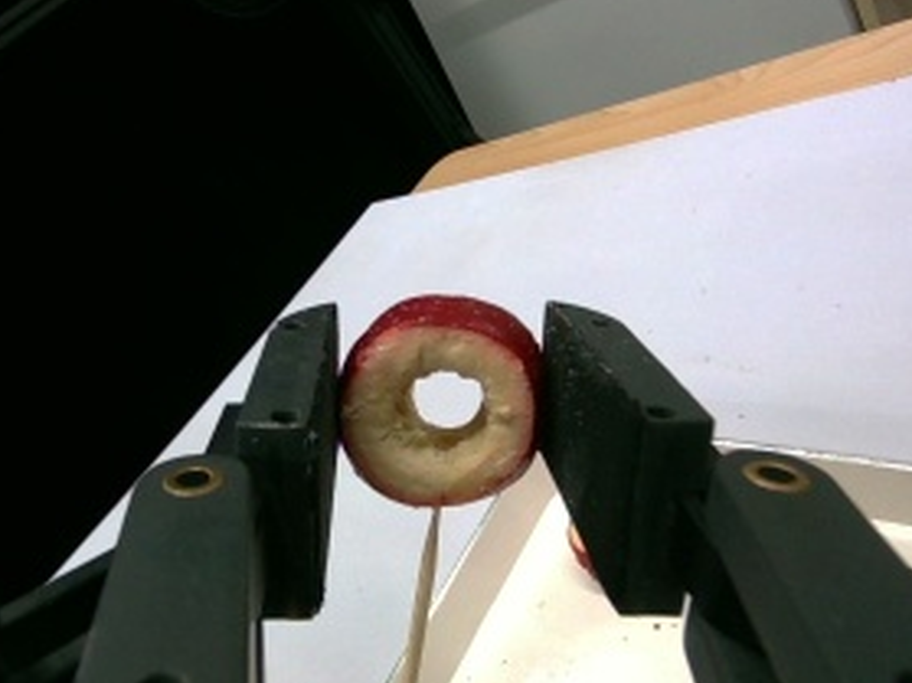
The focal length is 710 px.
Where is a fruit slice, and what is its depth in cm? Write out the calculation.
Position in the image: (433, 465)
Edge pixels: (341, 400), (537, 400)
Size in pixels = 537 − 341 = 196 px
Physical size ≈ 2.5 cm
Distance from the camera = focal length × physical size ÷ size in pixels = 710 × 2.5 ÷ 196 = 9.1 cm
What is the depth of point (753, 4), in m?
1.30
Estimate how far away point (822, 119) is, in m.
0.34
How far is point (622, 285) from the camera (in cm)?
33.8
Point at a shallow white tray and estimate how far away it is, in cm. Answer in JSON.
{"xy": [534, 645], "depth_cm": 22.7}
